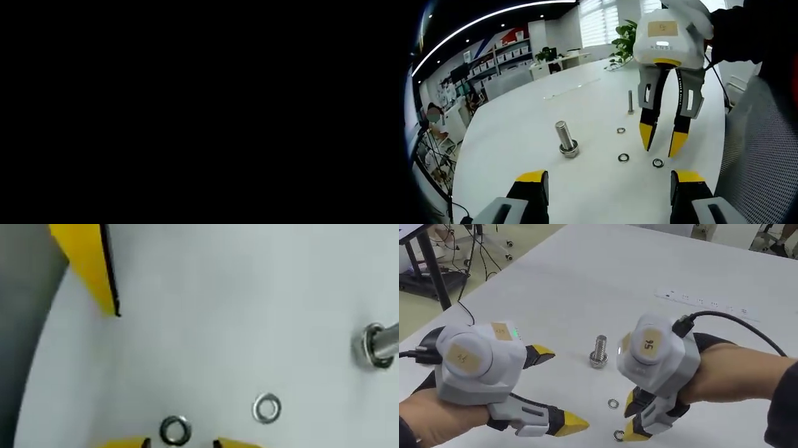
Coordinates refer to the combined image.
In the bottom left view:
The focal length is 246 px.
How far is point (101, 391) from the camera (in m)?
0.147
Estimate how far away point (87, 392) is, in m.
0.147
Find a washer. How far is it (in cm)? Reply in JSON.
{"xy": [175, 431], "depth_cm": 13.8}
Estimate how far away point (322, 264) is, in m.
0.171
